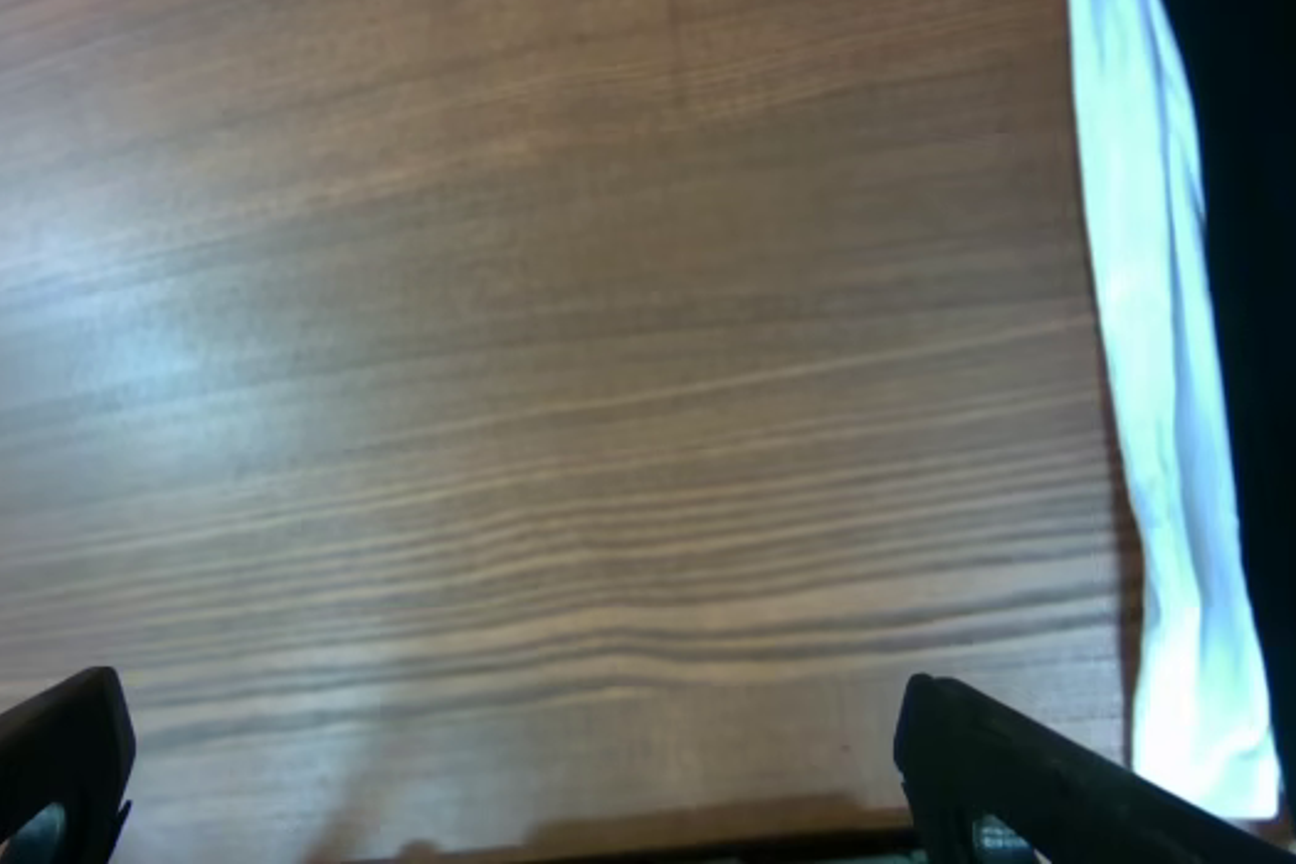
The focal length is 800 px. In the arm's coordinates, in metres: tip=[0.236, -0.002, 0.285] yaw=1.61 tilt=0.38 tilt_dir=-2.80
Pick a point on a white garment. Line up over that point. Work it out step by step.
White garment: at (1205, 729)
Where the gripper would land: (607, 448)
Gap right in the picture ≈ 0.264 m
Gap up in the picture ≈ -0.118 m
Picture right, in the arm's axes = (cos(yaw), sin(yaw)) = (cos(1.61), sin(1.61)) = (-0.039, 0.999)
Picture up, in the arm's axes = (-sin(yaw), cos(yaw)) = (-0.999, -0.039)
Move = gap right × picture right + gap up × picture up = 0.264 × (-0.039, 0.999) + (-0.118) × (-0.999, -0.039) = (0.108, 0.268) m
Goal = tip + move = (0.236, -0.002) + (0.108, 0.268) = (0.344, 0.266) m
Distance to move = √(0.108² + 0.268²) = 0.289 m
Lined up to begin with (within 0.02 m)? 0.289 ≥ 0.02, so no
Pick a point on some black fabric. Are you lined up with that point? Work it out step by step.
Black fabric: at (1247, 23)
Where the gripper would land: (607, 448)
Gap right in the picture ≈ 0.255 m
Gap up in the picture ≈ 0.178 m
Picture right, in the arm's axes = (cos(yaw), sin(yaw)) = (cos(1.61), sin(1.61)) = (-0.039, 0.999)
Picture up, in the arm's axes = (-sin(yaw), cos(yaw)) = (-0.999, -0.039)
Move = gap right × picture right + gap up × picture up = 0.255 × (-0.039, 0.999) + 0.178 × (-0.999, -0.039) = (-0.188, 0.248) m
Goal = tip + move = (0.236, -0.002) + (-0.188, 0.248) = (0.048, 0.246) m
Distance to move = √((-0.188)² + 0.248²) = 0.311 m
Lined up (within 0.02 m)? 0.311 ≥ 0.02, so no
